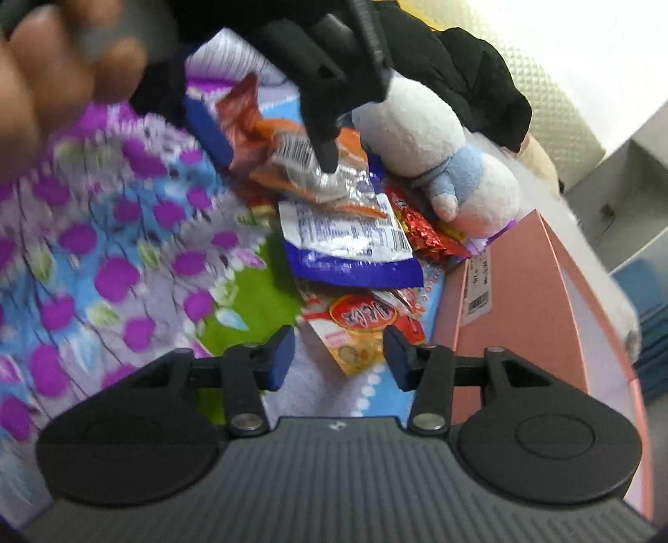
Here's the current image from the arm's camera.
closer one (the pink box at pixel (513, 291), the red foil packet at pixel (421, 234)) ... The pink box
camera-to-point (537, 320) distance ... 5.9 in
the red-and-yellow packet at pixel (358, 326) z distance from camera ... 7.4 in
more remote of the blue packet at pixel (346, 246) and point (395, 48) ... Point (395, 48)
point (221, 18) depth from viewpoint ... 3.0 in
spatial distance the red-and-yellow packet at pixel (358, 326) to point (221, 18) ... 6.9 in
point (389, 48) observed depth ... 20.3 in
